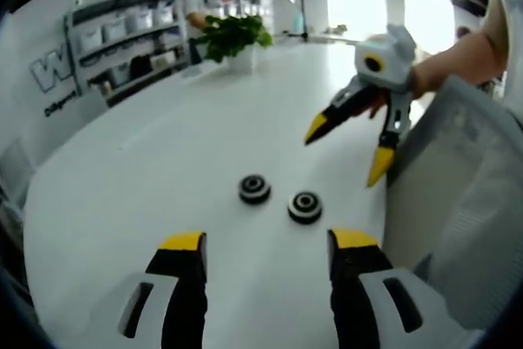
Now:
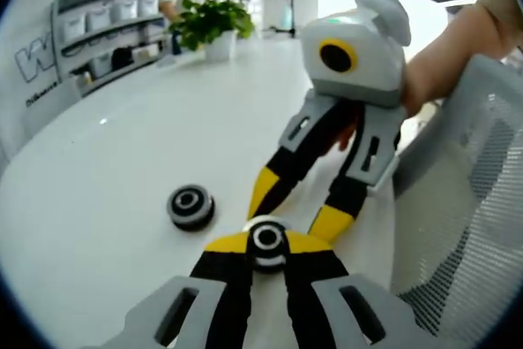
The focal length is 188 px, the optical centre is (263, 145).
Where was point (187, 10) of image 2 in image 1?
[209, 24]
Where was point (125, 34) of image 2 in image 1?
[141, 42]
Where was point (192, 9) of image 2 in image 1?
[214, 24]
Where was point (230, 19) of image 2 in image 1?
[251, 34]
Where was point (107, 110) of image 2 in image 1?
[147, 119]
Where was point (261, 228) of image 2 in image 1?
[303, 195]
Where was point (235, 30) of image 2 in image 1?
[255, 43]
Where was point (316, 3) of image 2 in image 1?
[325, 4]
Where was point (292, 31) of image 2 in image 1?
[304, 35]
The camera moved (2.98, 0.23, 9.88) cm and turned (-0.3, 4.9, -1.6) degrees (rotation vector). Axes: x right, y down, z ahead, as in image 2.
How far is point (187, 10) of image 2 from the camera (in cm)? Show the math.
Match in image 1: (209, 24)
Lens distortion: too large to triangulate
Depth ~ 59.9 cm
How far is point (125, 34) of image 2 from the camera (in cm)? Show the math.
Match in image 1: (141, 42)
Lens distortion: too large to triangulate
Depth ~ 167.8 cm
